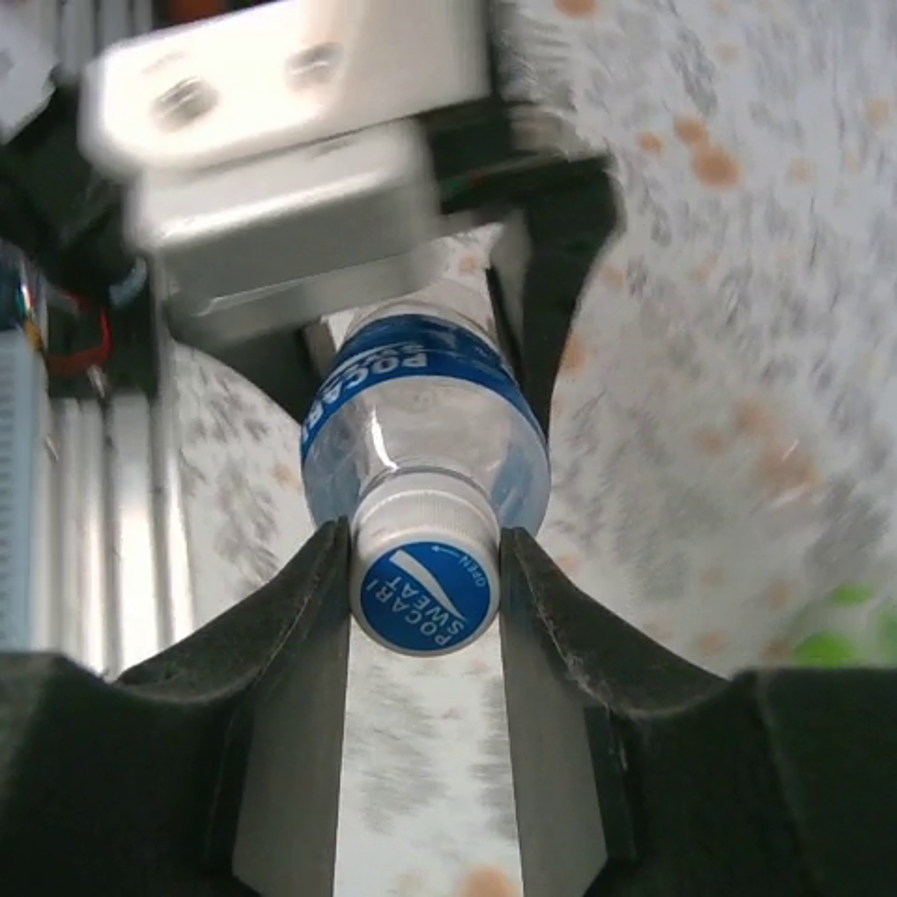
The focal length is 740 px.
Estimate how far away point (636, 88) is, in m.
0.61
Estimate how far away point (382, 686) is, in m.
0.07
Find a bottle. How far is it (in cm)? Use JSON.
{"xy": [423, 440], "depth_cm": 16.6}
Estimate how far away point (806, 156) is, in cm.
59.0
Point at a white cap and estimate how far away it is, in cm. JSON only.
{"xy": [423, 527], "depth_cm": 13.3}
